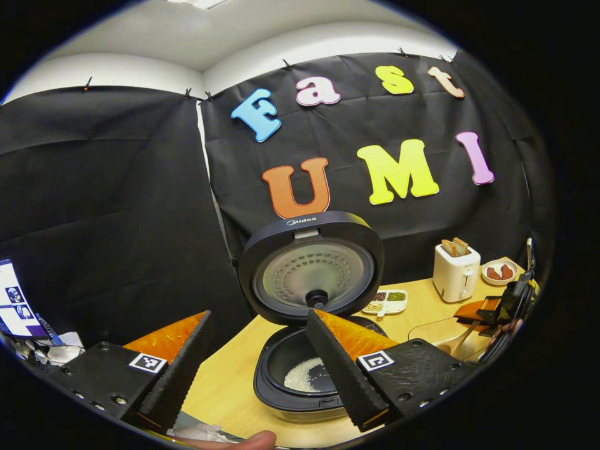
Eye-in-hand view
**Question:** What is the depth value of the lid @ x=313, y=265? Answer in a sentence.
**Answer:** From where the picture was taken, the lid @ x=313, y=265 is about 28.5 cm away.

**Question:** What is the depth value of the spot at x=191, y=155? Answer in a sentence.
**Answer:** From where the picture was taken, the spot at x=191, y=155 is about 84.9 cm away.

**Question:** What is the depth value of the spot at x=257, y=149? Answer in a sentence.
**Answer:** From where the picture was taken, the spot at x=257, y=149 is about 90.6 cm away.

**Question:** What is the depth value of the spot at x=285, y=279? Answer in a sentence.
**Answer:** From where the picture was taken, the spot at x=285, y=279 is about 29.8 cm away.

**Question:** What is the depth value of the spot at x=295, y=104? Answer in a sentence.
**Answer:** From where the picture was taken, the spot at x=295, y=104 is about 83.4 cm away.

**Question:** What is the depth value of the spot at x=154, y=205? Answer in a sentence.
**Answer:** From where the picture was taken, the spot at x=154, y=205 is about 65.9 cm away.

